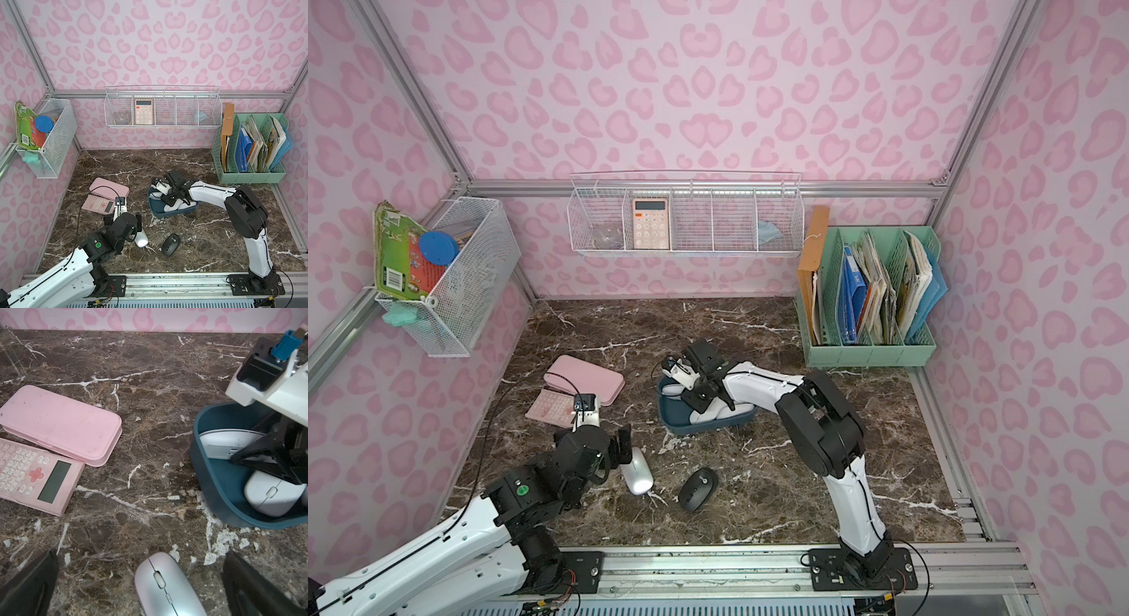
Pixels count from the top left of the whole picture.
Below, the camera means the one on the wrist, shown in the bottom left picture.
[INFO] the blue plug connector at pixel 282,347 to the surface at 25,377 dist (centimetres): 43.6
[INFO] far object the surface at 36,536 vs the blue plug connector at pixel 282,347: surface at 36,536
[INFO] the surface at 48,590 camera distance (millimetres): 79
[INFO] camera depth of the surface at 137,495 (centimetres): 25.4
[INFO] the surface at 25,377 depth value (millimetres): 347
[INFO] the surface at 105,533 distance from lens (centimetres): 22.5
